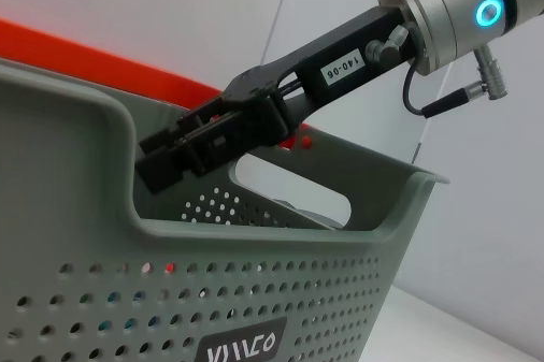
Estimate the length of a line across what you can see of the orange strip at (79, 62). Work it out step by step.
Real size ≈ 2.2 cm
Edges: (75, 77), (84, 46)
Size in the image = √((84 − 75)² + (77 − 46)²) = 32 px
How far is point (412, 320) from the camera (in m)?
0.803
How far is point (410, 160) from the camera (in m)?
0.931
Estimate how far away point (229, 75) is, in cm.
58.5
